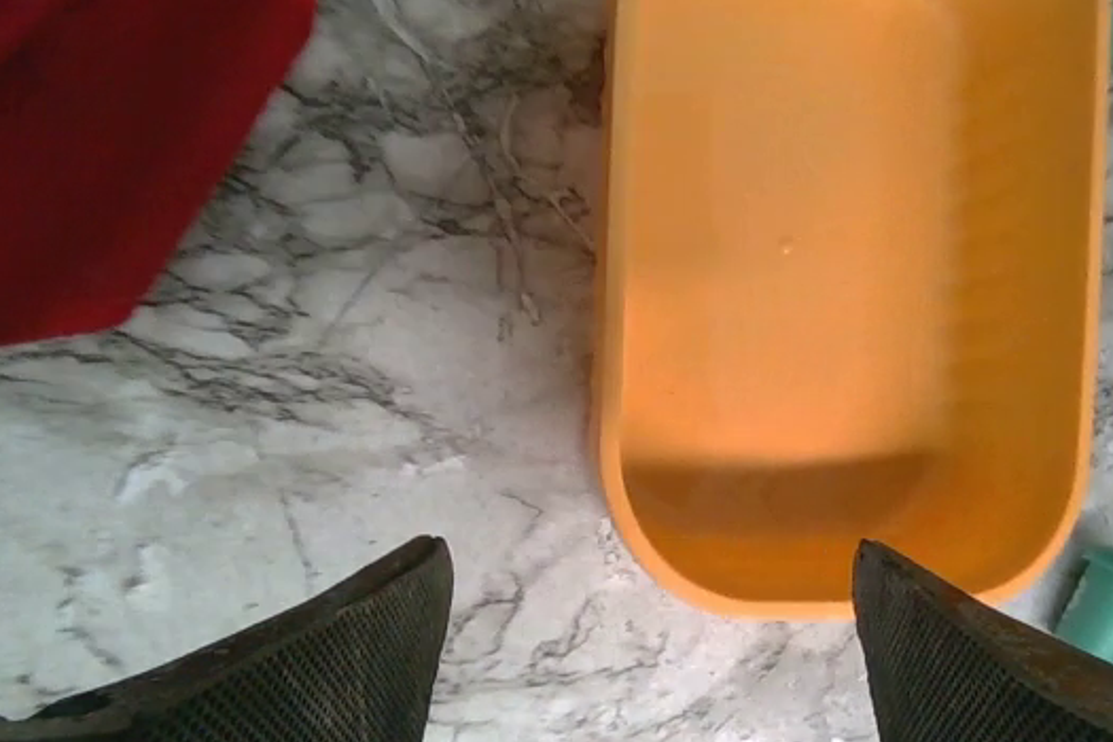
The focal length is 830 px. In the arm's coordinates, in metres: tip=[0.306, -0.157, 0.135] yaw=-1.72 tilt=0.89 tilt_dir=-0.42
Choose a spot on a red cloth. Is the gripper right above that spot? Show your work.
Red cloth: pixel (132, 60)
Where the gripper would land: (512, 498)
Offset right in the picture ≈ -0.108 m
Offset up in the picture ≈ 0.129 m
Picture right, in the arm's axes = (cos(yaw), sin(yaw)) = (cos(-1.72), sin(-1.72)) = (-0.149, -0.989)
Picture up, in the arm's axes = (-sin(yaw), cos(yaw)) = (0.989, -0.149)
Move = offset right × picture right + offset up × picture up = -0.108 × (-0.149, -0.989) + 0.129 × (0.989, -0.149) = (0.144, 0.088) m
Goal = tip + move = (0.306, -0.157) + (0.144, 0.088) = (0.450, -0.069) m
Length of the move = √(0.144² + 0.088²) = 0.169 m
Lined up (within 0.02 m)? 0.169 ≥ 0.02, so no
